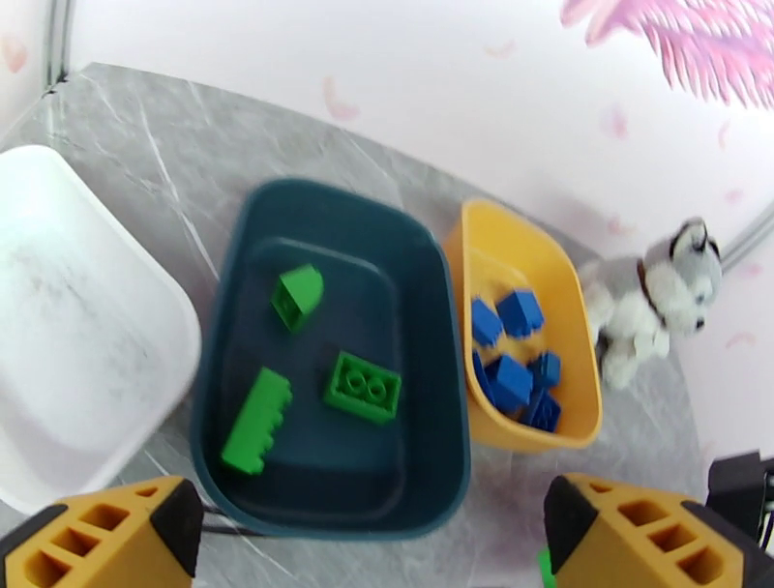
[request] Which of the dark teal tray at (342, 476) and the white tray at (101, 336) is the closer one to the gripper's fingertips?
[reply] the dark teal tray
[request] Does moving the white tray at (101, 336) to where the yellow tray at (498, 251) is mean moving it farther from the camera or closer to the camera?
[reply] farther
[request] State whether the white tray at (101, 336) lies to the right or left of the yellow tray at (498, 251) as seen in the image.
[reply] left
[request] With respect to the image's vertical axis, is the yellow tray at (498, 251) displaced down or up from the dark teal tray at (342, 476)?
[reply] up
